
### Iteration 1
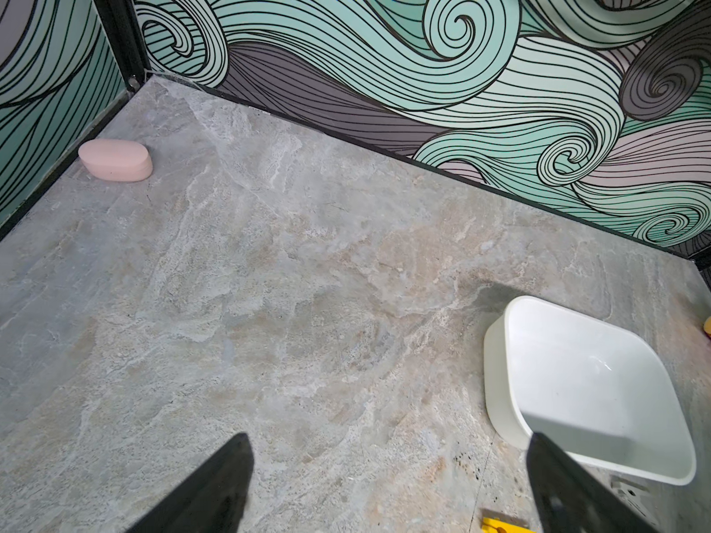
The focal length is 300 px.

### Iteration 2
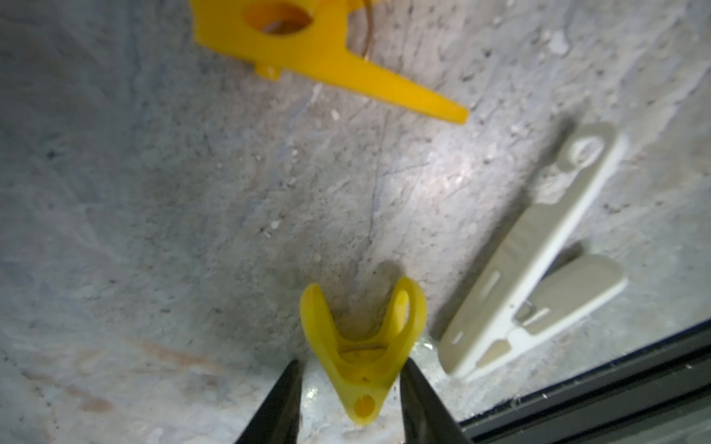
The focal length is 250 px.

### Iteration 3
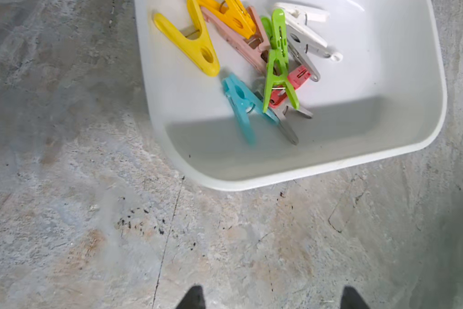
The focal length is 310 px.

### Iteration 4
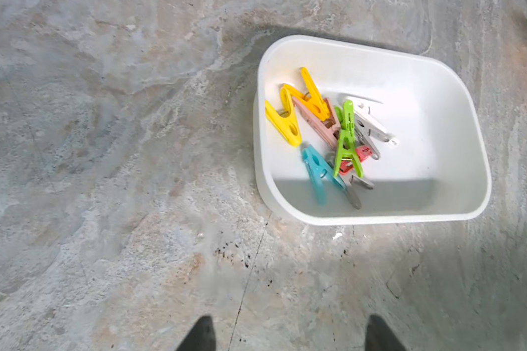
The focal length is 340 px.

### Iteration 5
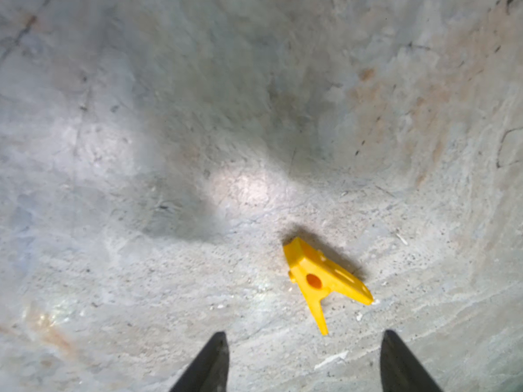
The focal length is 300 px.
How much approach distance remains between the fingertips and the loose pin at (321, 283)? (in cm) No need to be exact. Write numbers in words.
Four centimetres
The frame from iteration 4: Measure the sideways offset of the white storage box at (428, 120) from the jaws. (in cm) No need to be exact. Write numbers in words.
Right seventeen centimetres
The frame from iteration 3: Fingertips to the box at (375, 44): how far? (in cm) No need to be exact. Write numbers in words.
Twenty-nine centimetres
